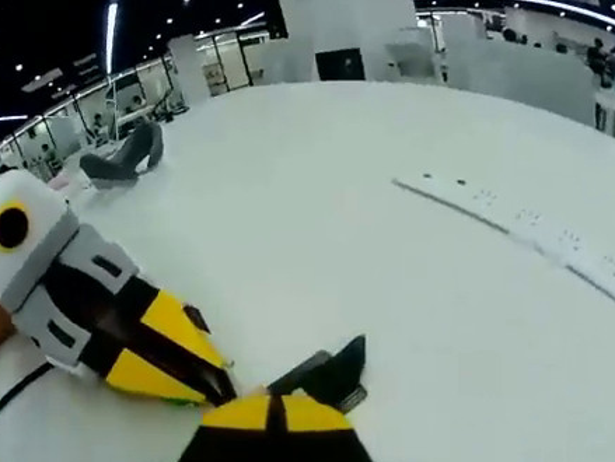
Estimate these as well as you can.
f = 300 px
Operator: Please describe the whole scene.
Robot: A yellow and black gripper reaches over a broad white surface, with a small dark object near its tips. A long white bar with socket holes lies to the right, and a grey curved object sits at the far left. Behind is a large indoor workspace with ceiling lights, partitions and a few people.
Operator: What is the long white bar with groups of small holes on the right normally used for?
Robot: Plugging in several electrical devices
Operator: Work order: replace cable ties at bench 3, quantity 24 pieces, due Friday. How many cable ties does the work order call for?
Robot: The work order calls for 24 pieces.
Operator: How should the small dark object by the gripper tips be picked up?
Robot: Close the tips gently around its raised part and lift slowly, checking that it doesn't slip.
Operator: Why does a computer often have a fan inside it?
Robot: The fan moves air over the hot parts to keep them from overheating.
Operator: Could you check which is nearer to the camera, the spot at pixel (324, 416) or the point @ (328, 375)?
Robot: spot at pixel (324, 416)
